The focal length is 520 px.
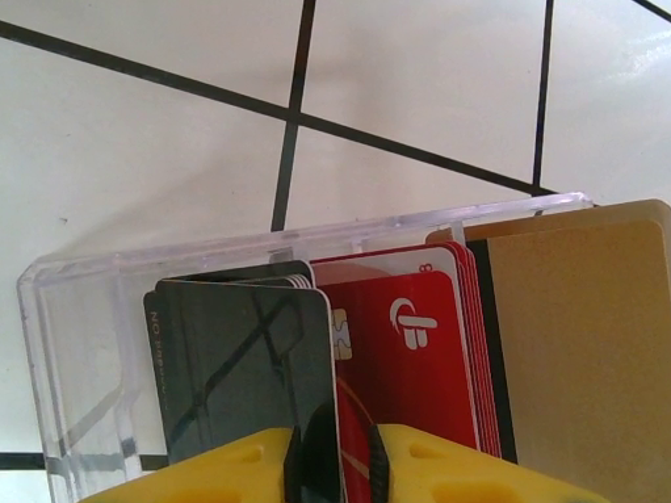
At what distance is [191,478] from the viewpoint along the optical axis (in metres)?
0.071

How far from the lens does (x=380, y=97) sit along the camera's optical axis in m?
0.169

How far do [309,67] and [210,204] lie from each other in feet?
0.173

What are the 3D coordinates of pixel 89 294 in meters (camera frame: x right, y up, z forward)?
(-0.061, -0.011, 0.126)

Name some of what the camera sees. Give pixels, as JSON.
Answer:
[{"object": "tan card", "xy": [588, 363]}, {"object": "clear plastic box", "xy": [83, 336]}]

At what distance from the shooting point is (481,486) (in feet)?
0.230

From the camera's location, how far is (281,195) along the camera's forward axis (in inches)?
5.96

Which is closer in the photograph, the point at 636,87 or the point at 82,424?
the point at 82,424

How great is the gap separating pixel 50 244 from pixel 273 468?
0.085 m

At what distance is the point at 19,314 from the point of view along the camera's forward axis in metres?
0.119

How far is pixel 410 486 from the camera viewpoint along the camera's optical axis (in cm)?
6.7

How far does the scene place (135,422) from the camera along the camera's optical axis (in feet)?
0.423

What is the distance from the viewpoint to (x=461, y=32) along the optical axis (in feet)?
0.611

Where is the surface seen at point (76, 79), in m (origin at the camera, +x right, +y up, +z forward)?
(-0.065, 0.043, 0.128)

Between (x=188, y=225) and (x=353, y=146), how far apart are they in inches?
2.26

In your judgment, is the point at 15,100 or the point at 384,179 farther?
the point at 384,179

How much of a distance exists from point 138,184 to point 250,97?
0.133 feet

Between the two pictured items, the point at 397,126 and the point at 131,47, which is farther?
the point at 397,126
